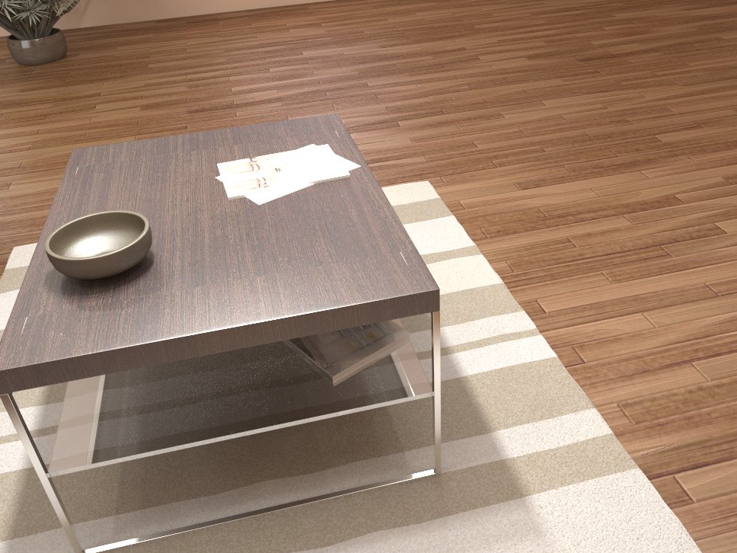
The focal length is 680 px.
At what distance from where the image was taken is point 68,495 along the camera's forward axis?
1688 millimetres

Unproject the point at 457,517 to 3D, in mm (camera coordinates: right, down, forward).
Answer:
(204, 555, 1557)

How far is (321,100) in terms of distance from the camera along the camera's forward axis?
414 centimetres

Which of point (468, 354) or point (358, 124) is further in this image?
point (358, 124)

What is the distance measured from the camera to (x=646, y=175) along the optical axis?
2.99m

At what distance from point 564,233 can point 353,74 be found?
2439 mm

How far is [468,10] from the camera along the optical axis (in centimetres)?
597

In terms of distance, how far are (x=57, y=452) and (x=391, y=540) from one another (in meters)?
0.75

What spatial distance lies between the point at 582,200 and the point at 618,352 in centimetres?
99

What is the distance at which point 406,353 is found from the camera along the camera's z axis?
1648mm

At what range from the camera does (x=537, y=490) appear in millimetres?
1602

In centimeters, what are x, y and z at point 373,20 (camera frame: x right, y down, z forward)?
(4, -223, 586)

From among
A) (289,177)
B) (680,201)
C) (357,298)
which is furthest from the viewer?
(680,201)

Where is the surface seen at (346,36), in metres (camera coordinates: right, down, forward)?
(-0.18, -1.93, 5.43)

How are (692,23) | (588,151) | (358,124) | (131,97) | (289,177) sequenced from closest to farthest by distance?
(289,177), (588,151), (358,124), (131,97), (692,23)

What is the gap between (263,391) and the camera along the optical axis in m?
1.57

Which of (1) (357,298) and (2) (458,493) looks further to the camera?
(2) (458,493)

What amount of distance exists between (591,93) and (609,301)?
213 centimetres

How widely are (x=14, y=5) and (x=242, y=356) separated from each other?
426 centimetres

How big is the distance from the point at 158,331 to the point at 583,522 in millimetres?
1017

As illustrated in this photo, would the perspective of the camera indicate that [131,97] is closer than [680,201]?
No

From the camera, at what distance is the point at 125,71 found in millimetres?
4946

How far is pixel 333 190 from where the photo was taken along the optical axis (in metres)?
1.77
